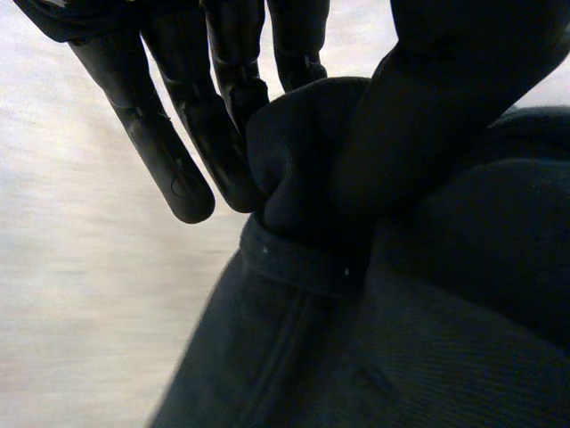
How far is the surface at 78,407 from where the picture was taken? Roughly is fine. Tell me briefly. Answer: 46 centimetres or so.
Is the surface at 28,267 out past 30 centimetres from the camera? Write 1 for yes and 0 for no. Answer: 1
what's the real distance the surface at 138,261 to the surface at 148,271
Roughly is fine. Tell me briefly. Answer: Best guess: 2 centimetres.
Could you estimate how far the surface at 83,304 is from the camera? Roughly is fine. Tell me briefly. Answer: Roughly 51 centimetres.
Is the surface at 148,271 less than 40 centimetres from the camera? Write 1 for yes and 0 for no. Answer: 0
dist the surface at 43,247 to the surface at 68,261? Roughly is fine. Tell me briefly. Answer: Looks like 4 centimetres.
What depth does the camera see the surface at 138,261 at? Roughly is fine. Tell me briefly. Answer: Depth: 56 centimetres.
